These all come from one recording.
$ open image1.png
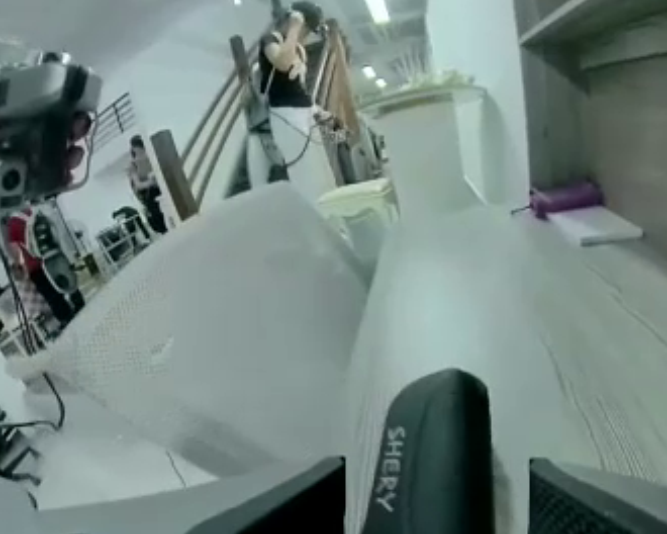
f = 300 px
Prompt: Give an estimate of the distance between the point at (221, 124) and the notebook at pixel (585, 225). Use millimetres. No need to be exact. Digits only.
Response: 4150

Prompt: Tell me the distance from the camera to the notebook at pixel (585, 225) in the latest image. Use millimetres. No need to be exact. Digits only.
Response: 384

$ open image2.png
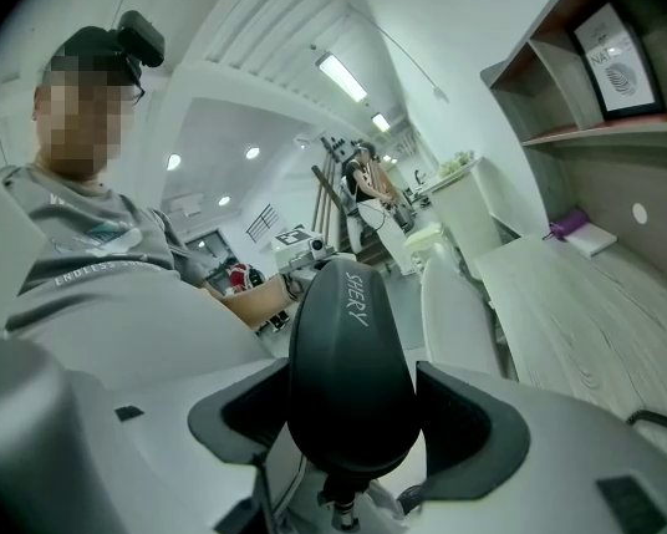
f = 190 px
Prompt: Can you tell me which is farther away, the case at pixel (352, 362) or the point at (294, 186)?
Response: point at (294, 186)

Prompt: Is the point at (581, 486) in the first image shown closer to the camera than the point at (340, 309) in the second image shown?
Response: yep

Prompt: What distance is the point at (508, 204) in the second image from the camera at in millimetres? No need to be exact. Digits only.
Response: 1006

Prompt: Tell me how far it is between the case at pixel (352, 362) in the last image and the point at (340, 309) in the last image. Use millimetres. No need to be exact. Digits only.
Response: 30

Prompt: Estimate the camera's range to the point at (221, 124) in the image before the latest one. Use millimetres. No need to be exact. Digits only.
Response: 3750

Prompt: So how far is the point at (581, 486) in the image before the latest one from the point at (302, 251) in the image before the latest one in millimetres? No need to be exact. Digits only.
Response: 439

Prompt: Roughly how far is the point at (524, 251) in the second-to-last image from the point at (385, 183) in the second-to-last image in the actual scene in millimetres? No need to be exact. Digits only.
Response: 1120

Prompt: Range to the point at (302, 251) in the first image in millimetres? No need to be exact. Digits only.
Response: 469

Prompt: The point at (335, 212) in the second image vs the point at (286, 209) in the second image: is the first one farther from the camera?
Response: yep

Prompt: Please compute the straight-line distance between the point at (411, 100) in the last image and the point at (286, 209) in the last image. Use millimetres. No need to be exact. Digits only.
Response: 2754

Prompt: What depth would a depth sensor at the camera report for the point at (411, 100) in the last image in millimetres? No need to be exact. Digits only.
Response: 2016

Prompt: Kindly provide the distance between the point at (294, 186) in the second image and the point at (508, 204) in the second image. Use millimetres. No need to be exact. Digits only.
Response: 3848

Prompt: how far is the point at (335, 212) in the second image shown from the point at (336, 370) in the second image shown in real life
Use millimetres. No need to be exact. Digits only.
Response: 4572

